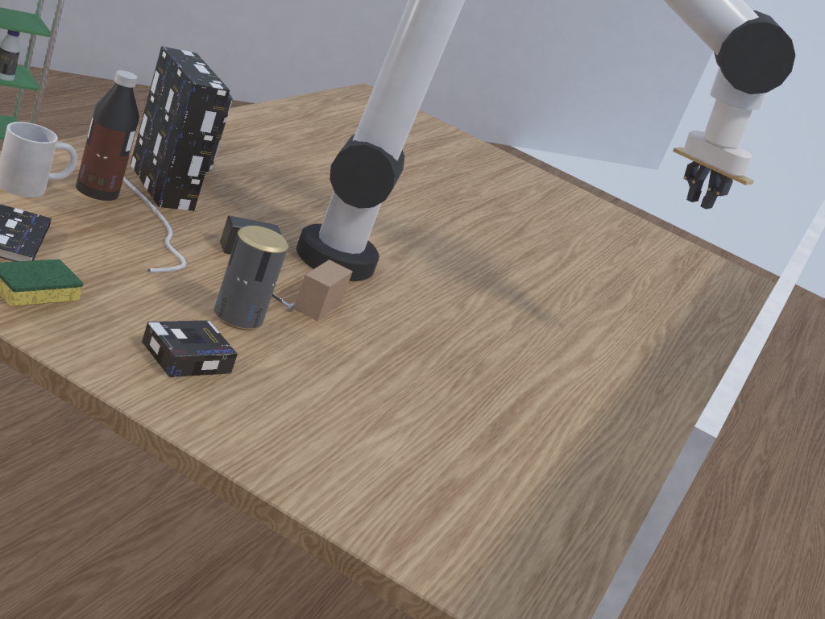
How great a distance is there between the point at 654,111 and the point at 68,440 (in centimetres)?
461.9

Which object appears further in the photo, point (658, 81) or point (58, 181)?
point (658, 81)

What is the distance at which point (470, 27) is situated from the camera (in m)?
5.548

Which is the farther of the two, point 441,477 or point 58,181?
point 58,181

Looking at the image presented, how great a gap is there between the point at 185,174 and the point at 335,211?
0.231 metres

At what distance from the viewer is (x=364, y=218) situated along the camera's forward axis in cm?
172.9

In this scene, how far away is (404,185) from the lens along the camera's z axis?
2.225 m

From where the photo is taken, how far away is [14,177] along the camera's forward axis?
1604 millimetres

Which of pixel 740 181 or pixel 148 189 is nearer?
pixel 740 181

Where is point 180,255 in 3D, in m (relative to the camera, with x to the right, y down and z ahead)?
(-0.322, -0.074, 1.614)

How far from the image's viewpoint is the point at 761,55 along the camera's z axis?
153.6 cm

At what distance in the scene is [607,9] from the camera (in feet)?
19.358

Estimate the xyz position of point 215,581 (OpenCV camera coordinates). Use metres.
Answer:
(-0.397, 0.549, 2.350)

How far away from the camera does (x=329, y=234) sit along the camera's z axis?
1744 millimetres

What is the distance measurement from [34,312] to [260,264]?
0.905 feet

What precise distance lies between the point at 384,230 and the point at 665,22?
15.072ft

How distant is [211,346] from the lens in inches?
54.18
